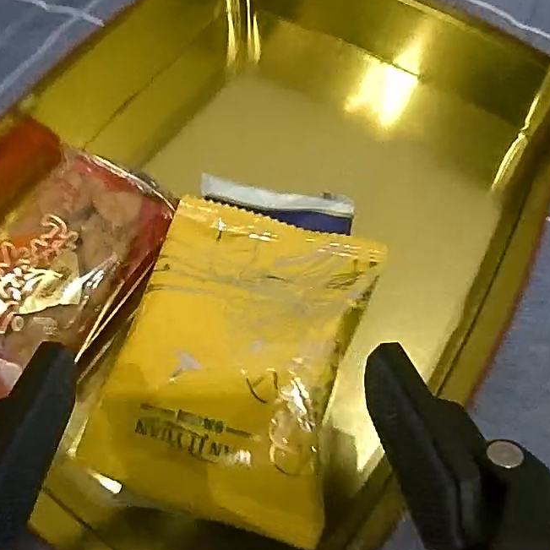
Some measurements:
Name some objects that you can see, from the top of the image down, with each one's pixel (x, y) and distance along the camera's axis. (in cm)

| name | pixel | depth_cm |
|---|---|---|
| blue and white packet | [330, 213] | 18.0 |
| yellow snack packet | [212, 404] | 13.3 |

